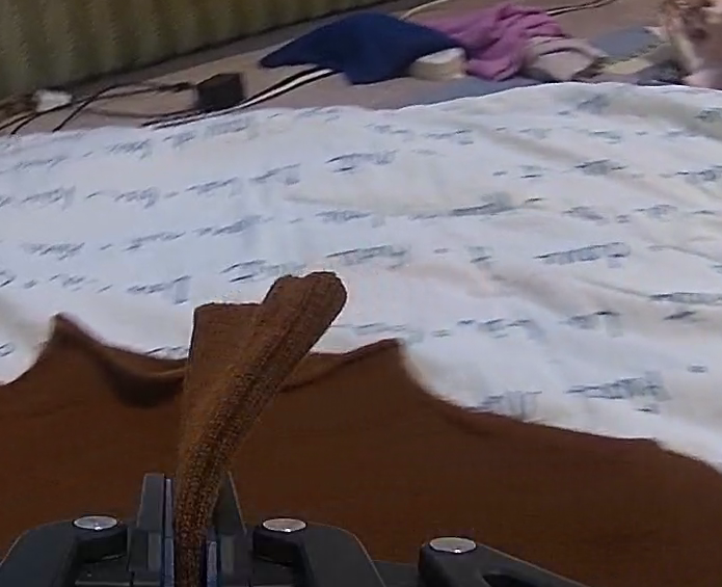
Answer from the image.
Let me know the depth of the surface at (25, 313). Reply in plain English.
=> The surface at (25, 313) appears at a camera distance of 38.9 centimeters.
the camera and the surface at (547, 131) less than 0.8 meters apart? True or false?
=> True.
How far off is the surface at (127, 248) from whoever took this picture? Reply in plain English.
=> In camera coordinates, the surface at (127, 248) has a depth of 48.0 centimeters.
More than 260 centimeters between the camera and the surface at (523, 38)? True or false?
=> False.
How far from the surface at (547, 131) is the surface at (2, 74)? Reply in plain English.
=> The surface at (2, 74) and the surface at (547, 131) sit about 85.6 centimeters from each other.
